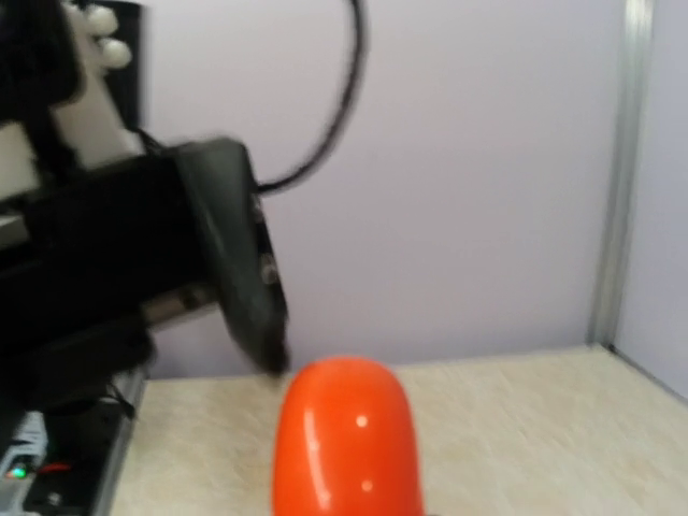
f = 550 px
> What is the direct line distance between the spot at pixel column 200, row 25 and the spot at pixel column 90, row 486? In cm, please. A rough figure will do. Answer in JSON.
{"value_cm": 55}
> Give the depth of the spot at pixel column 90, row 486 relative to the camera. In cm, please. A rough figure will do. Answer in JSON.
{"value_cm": 48}
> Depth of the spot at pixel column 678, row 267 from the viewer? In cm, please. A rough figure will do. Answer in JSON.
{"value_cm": 72}
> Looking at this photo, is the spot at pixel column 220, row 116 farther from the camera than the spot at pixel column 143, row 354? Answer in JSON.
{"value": true}
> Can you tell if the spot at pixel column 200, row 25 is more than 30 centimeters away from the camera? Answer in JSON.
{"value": true}
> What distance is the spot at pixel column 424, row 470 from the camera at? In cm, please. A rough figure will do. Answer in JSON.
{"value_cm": 54}
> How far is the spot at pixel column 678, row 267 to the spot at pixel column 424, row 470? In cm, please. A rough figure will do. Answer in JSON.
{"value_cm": 49}
